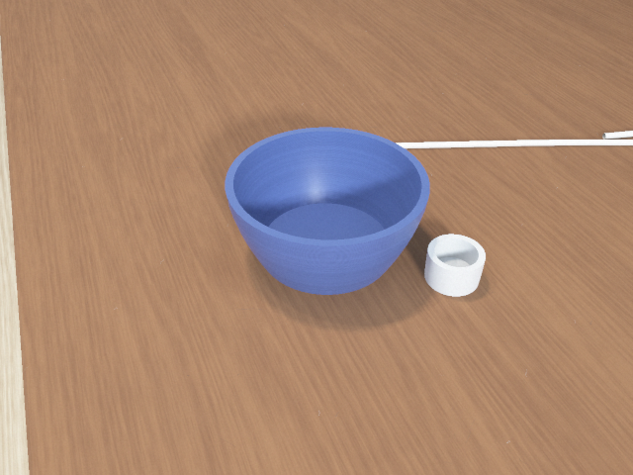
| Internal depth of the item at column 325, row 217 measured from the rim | 4.9 cm |
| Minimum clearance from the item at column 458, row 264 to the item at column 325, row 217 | 1.2 cm |
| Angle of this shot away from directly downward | 50 deg |
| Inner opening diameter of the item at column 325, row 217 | 11.2 cm |
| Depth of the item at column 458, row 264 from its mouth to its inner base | 1.6 cm |
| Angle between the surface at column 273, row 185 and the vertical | 20 deg |
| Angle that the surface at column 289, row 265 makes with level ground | 73 deg |
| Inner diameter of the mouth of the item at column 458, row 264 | 2.6 cm |
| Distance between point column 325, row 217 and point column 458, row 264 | 9.5 cm |
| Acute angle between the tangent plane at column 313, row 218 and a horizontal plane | 0 deg |
